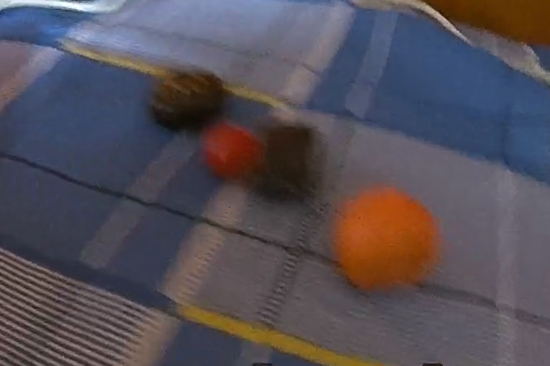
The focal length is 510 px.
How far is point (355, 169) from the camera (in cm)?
25.6
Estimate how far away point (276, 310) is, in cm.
19.0
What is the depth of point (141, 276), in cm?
18.7
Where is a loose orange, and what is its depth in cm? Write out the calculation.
Position in the image: (385, 238)
Edges: (332, 240), (440, 235)
Size in pixels = sqrt((440 - 332)**2 + (240 - 235)**2) = 108 px
Physical size ~ 4.2 cm
Depth = focal length * physical size / size in pixels = 510 * 4.2 / 108 = 19.8 cm
